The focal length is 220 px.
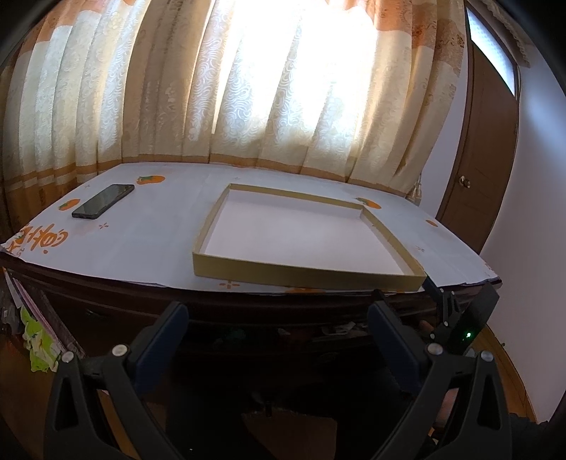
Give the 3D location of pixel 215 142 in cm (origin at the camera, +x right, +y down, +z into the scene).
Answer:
(-19.6, -30.8, 60.7)

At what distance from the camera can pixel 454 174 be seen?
82.6cm

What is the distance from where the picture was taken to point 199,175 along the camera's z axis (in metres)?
0.518

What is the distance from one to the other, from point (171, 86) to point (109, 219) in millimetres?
468

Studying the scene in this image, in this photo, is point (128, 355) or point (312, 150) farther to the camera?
point (312, 150)

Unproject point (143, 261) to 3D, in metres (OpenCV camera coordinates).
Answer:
(-0.154, 0.024, 0.213)

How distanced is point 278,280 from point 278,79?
0.614 metres

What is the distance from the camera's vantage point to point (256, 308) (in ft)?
0.680

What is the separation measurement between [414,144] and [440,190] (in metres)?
0.385

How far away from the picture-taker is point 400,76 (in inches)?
19.80

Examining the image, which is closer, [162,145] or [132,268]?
[132,268]

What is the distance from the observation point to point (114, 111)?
0.449 m

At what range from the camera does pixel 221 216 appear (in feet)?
1.126

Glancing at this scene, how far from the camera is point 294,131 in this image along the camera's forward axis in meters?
0.628

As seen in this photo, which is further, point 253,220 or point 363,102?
point 363,102

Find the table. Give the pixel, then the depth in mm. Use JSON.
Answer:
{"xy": [148, 243], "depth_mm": 244}

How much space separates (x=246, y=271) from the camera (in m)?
0.214

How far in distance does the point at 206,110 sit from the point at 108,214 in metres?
0.436
